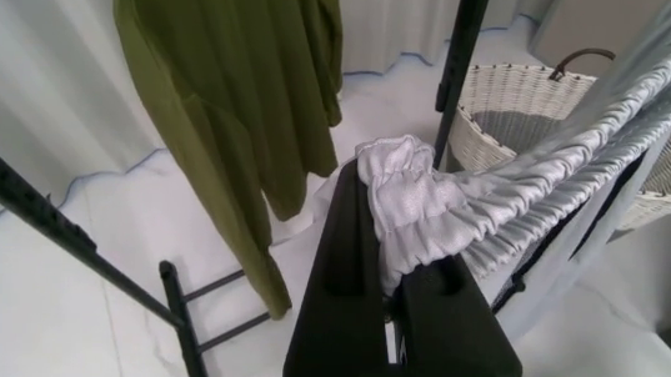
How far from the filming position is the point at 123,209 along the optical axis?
1253mm

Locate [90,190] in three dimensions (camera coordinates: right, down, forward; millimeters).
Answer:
(-786, 6, 1295)

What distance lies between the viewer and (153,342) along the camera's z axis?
103.1cm

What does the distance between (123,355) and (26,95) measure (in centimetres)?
71.0

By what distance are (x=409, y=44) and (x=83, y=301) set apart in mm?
1370

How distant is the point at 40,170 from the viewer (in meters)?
1.168

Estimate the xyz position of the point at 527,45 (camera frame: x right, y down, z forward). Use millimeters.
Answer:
(806, -599, 1659)

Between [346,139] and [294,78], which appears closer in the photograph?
[294,78]

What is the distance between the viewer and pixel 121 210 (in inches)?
49.23

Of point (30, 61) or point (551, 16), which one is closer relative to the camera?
point (30, 61)

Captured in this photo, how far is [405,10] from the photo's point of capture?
1.394 metres

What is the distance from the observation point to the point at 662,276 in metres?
1.093

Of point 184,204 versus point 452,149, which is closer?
point 452,149

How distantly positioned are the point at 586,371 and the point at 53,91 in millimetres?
1506

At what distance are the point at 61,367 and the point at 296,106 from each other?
91.9 centimetres

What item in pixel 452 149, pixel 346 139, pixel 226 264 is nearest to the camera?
pixel 452 149

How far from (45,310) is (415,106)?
50.84 inches

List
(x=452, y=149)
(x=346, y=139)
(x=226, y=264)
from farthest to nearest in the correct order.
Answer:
(x=346, y=139), (x=226, y=264), (x=452, y=149)

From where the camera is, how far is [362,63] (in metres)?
1.496

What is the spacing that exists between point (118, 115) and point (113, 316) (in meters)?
0.572

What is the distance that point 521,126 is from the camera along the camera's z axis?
3.443 feet

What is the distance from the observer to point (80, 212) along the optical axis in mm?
1248

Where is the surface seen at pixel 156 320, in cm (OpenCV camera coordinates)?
(-46.7, 34.5, 106.1)
